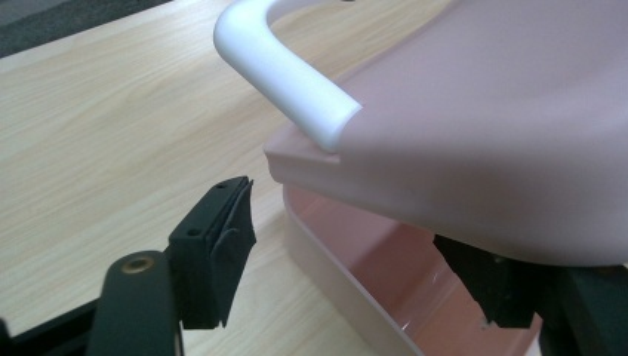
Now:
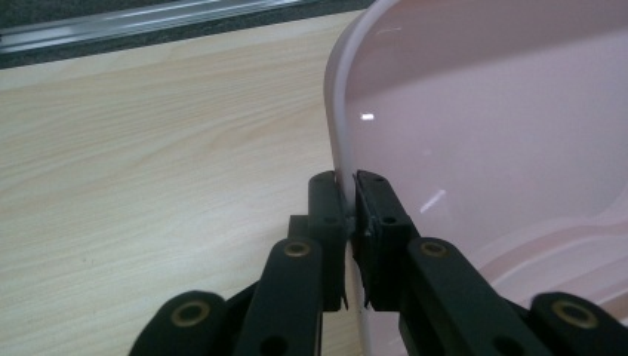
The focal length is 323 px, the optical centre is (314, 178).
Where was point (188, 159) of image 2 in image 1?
[110, 114]
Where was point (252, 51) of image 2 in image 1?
[146, 27]
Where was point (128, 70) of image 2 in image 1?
[39, 62]
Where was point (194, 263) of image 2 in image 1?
[134, 189]
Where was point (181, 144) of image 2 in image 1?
[100, 105]
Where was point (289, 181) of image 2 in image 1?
[202, 111]
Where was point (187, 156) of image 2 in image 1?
[108, 113]
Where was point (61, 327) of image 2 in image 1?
[20, 268]
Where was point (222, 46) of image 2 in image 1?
[120, 29]
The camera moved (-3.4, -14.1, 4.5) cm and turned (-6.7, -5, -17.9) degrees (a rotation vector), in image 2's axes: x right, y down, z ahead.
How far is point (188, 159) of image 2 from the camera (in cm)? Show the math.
Match in image 1: (110, 114)
Lens distortion: small
Without the rotation = (110, 114) rotated by (6.7, 5, 17.9) degrees = (174, 22)
Shift in y = 22 − 159 = -137 px
Pixels from centre = 22 − 178 = -156 px
Depth = (focal length × move down − pixels from centre × move ahead) ÷ shift = (323 × (-14.1) − (-156) × 4.5) ÷ (-137) = (-4554.3 − (-702)) ÷ (-137) = -3852.3 ÷ (-137) = 28.1 cm
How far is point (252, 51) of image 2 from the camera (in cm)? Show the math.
Match in image 1: (146, 27)
Lens distortion: small
Without the rotation = (146, 27) rotated by (6.7, 5, 17.9) degrees = (231, -58)
Shift in y = -58 − 51 = -109 px
Pixels from centre = -58 − 178 = -236 px
Depth = (focal length × move down − pixels from centre × move ahead) ÷ shift = (323 × (-14.1) − (-236) × 4.5) ÷ (-109) = (-4554.3 − (-1062)) ÷ (-109) = -3492.3 ÷ (-109) = 32.0 cm
